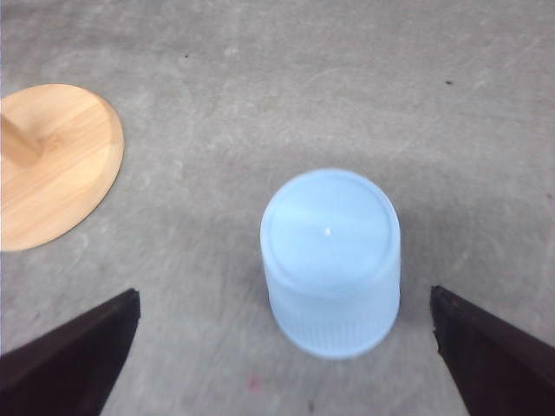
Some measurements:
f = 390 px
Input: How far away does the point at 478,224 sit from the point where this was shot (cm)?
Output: Looks like 26.2 cm.
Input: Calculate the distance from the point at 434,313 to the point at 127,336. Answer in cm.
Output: 8.5 cm
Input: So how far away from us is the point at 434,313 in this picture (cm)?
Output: Maybe 11.3 cm.
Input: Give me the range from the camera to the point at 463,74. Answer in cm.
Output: Depth: 31.1 cm.
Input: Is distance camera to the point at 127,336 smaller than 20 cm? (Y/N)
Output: Y
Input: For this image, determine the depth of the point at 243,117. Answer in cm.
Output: The point at 243,117 sits about 32.0 cm away.
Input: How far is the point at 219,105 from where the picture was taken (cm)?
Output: 32.8 cm, roughly.
